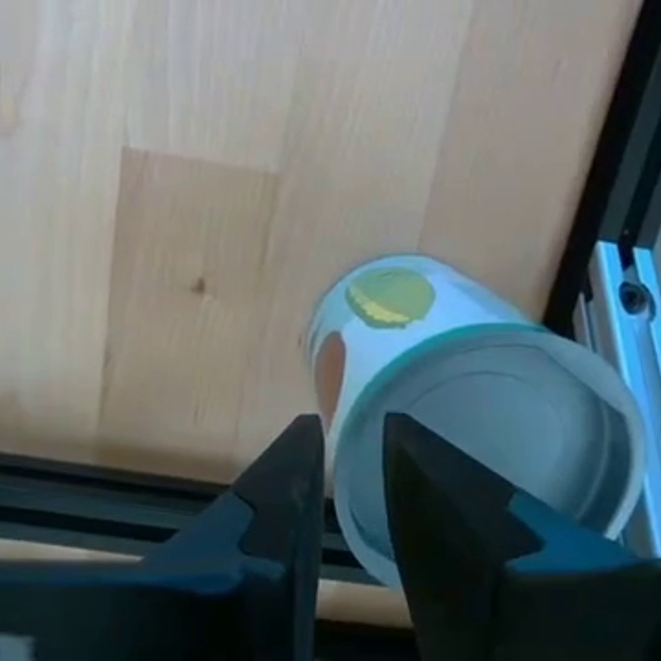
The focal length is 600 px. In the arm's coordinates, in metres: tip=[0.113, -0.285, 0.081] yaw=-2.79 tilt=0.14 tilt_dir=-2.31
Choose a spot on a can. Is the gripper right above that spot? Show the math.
Can: at (469, 432)
Spot straight below the gripper: (333, 415)
Offset right in the image ≈ 0.031 m
Offset up in the image ≈ -0.007 m
Image right, in the arm's axes = (cos(yaw), sin(yaw)) = (cos(-2.79), sin(-2.79)) = (-0.939, -0.344)
Image up, in the arm's axes = (-sin(yaw), cos(yaw)) = (0.344, -0.939)
Move = offset right · image right + offset up · image up = 0.031 · (-0.939, -0.344) + (-0.007) · (0.344, -0.939) = (-0.032, -0.004) m
Goal = tip + move = (0.113, -0.285) + (-0.032, -0.004) = (0.081, -0.289) m
Length of the move = √((-0.032)² + (-0.004)²) = 0.032 m
Lined up (within 0.02 m)? 0.032 ≥ 0.02, so no
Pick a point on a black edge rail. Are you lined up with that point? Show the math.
Black edge rail: at (634, 111)
Spot straight below the gripper: (333, 415)
Offset right in the image ≈ 0.111 m
Offset up in the image ≈ 0.066 m
Image right, in the arm's axes = (cos(yaw), sin(yaw)) = (cos(-2.79), sin(-2.79)) = (-0.939, -0.344)
Image up, in the arm's axes = (-sin(yaw), cos(yaw)) = (0.344, -0.939)
Move = offset right · image right + offset up · image up = 0.111 · (-0.939, -0.344) + 0.066 · (0.344, -0.939) = (-0.082, -0.100) m
Goal = tip + move = (0.113, -0.285) + (-0.082, -0.100) = (0.031, -0.385) m
Length of the move = √((-0.082)² + (-0.100)²) = 0.129 m
Lined up (within 0.02 m)? 0.129 ≥ 0.02, so no
